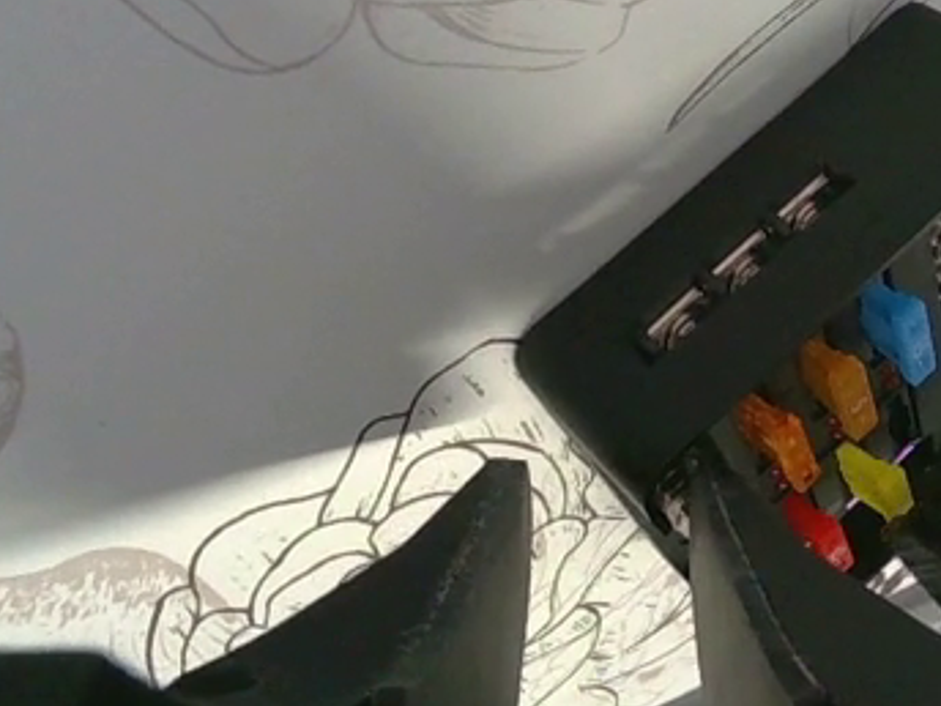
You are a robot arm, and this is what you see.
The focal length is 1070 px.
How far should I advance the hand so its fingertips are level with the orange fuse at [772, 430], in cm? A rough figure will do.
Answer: 1 cm
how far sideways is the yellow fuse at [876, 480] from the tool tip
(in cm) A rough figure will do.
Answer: 5 cm to the right
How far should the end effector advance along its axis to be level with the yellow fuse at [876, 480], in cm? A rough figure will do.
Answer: 2 cm
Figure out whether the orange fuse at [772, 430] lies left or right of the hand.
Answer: right
